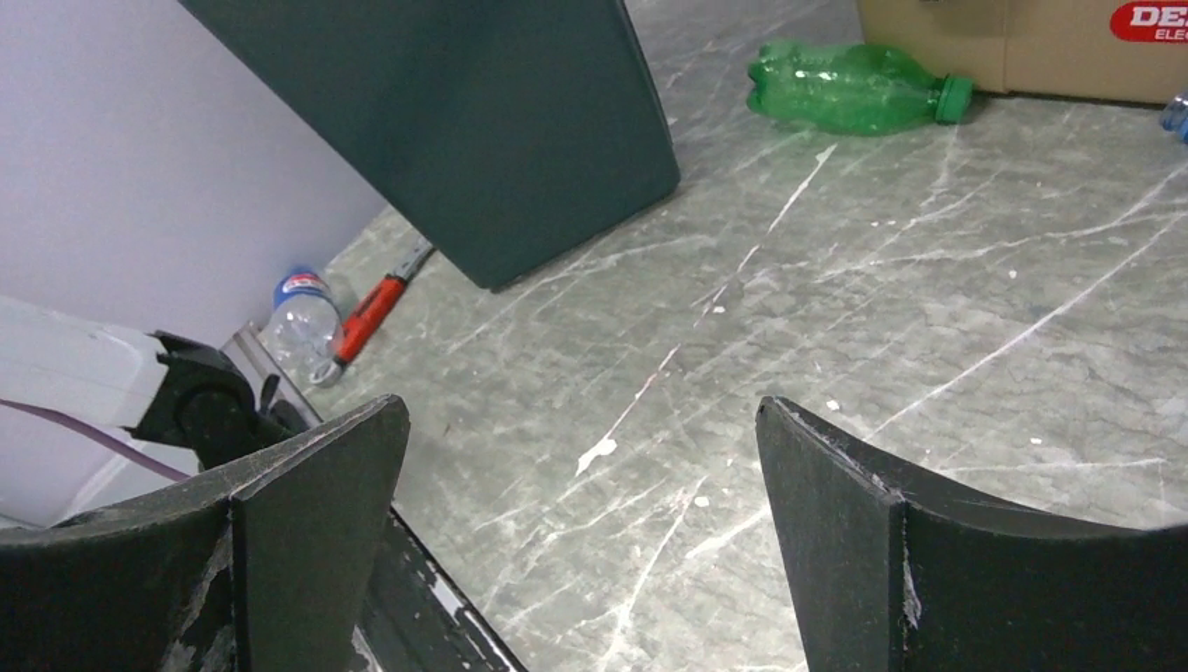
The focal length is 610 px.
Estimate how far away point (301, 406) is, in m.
0.587
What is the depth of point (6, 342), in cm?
35.4
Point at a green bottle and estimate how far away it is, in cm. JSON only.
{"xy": [855, 90], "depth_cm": 45.2}
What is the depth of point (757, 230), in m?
0.464
